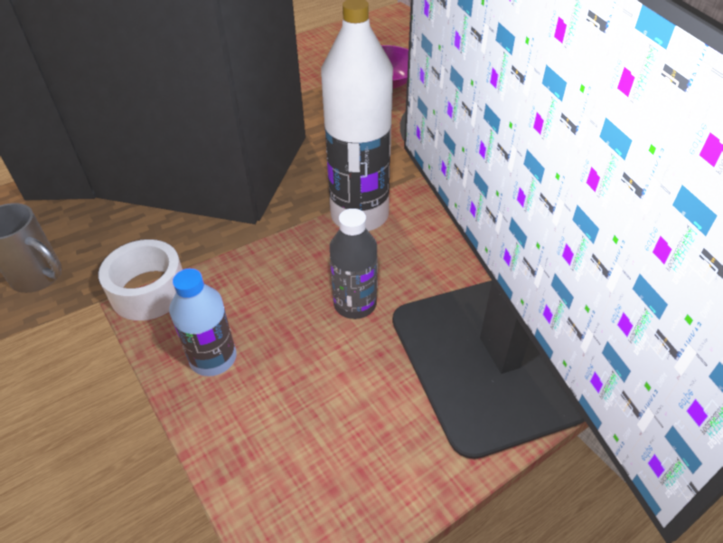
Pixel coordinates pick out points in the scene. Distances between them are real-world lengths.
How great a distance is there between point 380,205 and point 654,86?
52.8 cm

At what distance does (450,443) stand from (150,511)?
1090 mm

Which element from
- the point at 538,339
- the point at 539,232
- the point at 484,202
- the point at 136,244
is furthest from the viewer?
the point at 136,244

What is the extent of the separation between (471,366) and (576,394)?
0.189m

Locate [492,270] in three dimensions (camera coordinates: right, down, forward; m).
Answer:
(0.136, -0.001, 0.622)

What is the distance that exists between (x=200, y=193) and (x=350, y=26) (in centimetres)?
33.4

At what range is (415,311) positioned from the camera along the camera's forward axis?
0.759 metres

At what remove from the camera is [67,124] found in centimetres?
83.8

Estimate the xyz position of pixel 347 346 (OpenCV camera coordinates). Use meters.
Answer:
(-0.017, 0.092, 0.736)

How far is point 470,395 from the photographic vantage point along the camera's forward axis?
2.212ft

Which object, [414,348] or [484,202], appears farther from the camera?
[414,348]

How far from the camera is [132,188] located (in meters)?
0.900

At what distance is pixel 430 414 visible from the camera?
67.1cm

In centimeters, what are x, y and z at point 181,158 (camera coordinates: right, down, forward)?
(-25.0, -15.6, 83.1)

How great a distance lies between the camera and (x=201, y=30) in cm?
68.0

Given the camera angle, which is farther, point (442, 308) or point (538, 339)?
point (442, 308)

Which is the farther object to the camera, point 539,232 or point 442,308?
point 442,308

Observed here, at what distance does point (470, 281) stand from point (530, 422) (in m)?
0.219

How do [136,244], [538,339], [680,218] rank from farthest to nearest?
[136,244], [538,339], [680,218]

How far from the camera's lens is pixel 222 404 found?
682 millimetres

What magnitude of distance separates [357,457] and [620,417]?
280mm

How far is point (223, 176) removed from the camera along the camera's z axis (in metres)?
0.835

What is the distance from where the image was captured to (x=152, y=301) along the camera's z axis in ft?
2.458
